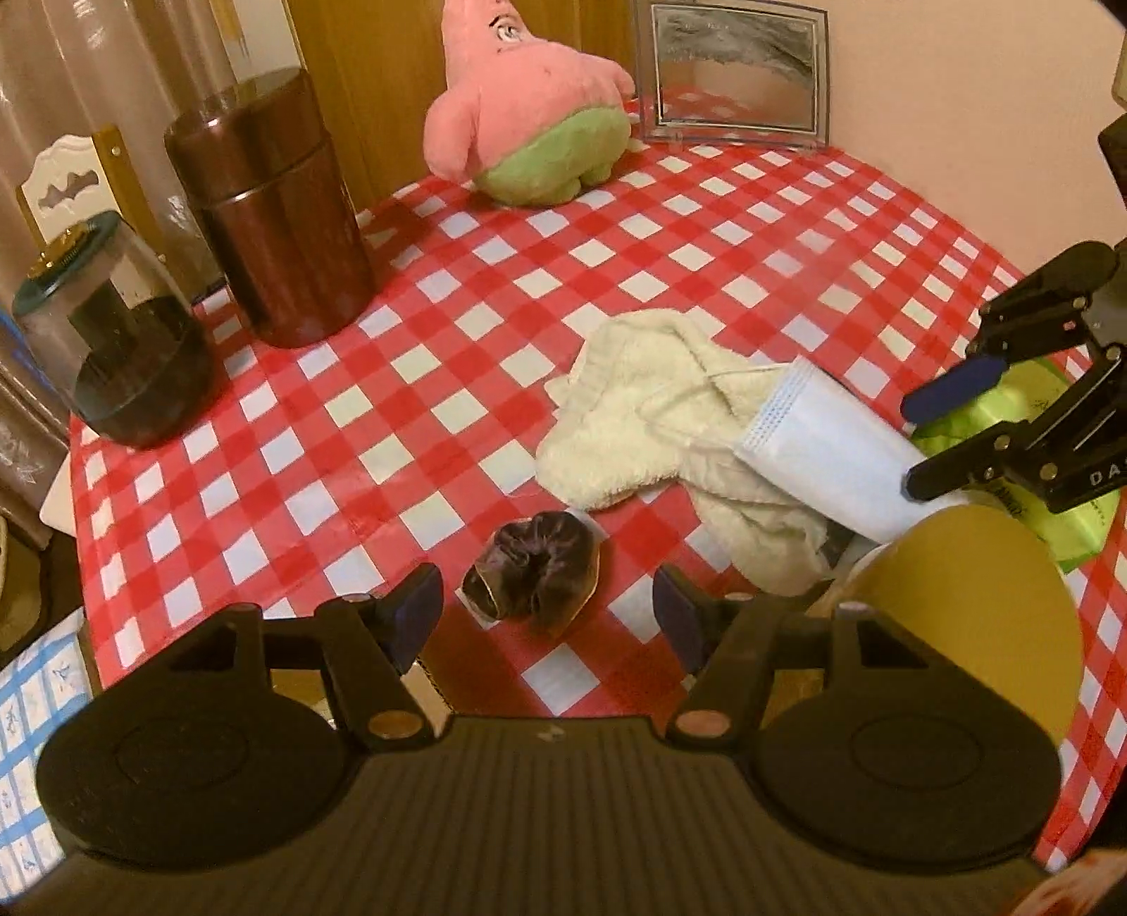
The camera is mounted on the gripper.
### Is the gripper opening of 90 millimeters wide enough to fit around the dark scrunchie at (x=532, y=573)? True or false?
True

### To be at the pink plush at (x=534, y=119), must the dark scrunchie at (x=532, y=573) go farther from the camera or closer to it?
Farther

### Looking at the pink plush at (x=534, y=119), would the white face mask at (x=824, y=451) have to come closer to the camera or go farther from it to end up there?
Farther

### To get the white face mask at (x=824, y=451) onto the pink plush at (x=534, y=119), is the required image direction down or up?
Up

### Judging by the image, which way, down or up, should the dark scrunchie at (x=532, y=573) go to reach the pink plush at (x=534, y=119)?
Up

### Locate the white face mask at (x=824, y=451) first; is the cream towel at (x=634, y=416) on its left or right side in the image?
Left

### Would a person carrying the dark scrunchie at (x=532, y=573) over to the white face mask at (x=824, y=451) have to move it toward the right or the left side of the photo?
Right

